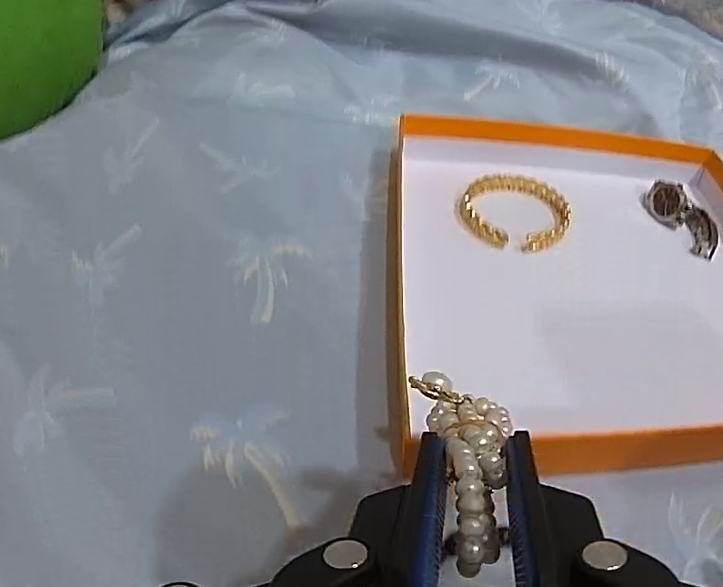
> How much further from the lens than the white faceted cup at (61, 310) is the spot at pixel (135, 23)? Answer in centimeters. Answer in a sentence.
This photo doesn't show any white faceted cup.
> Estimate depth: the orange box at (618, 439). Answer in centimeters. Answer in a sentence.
The depth is 16.7 cm.
